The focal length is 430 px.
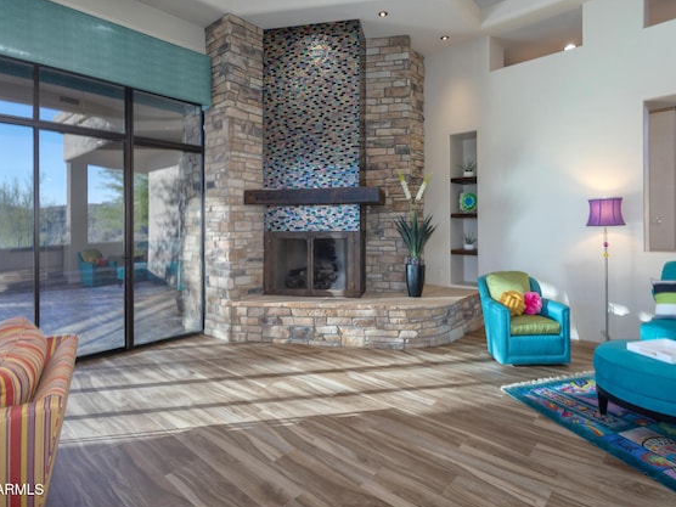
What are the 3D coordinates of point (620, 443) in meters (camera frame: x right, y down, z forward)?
(1.75, 1.17, 2.64)

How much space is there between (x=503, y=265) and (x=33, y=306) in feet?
17.7

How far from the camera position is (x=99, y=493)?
224cm

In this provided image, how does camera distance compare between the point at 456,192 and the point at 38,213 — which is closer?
the point at 38,213

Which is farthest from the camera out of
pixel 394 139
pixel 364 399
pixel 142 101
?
pixel 394 139

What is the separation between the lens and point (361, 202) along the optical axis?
5149mm

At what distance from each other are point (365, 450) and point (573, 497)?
3.66 feet

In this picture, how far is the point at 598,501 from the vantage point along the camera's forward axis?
2093 mm

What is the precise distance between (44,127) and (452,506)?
4.65 meters

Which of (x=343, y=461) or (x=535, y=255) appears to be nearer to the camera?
(x=343, y=461)

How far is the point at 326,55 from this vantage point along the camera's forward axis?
17.9 ft

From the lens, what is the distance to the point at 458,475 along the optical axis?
7.62ft

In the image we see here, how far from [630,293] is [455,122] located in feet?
10.2

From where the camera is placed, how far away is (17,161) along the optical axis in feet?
13.3

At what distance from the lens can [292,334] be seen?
201 inches

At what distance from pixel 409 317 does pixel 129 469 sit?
10.4 ft

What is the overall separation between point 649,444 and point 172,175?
5194 mm

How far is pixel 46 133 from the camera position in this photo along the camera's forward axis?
4215mm

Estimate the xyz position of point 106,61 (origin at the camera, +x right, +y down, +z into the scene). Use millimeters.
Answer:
(-2360, -1960, 4425)

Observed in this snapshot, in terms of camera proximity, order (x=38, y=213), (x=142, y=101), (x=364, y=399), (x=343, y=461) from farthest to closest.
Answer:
(x=142, y=101) → (x=38, y=213) → (x=364, y=399) → (x=343, y=461)

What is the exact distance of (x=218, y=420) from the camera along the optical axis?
305 cm

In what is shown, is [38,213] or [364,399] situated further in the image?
[38,213]

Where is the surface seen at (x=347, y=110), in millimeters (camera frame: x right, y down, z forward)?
(117, -1810, 5422)
